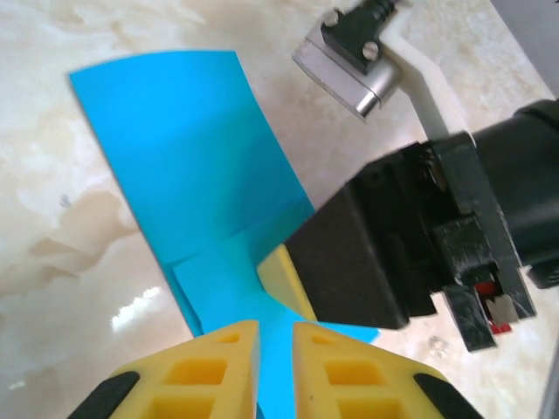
Q: please estimate depth for the paper @ (183, 148)
Measure in mm. Just the number.
A: 177
Q: please estimate depth for the surface at (166, 378)
Measure in mm. Just the number.
A: 63
Q: please estimate depth for the surface at (31, 102)
Measure in mm. Just the number.
A: 149
Q: please estimate depth for the surface at (223, 338)
Measure in mm. Just the number.
A: 79
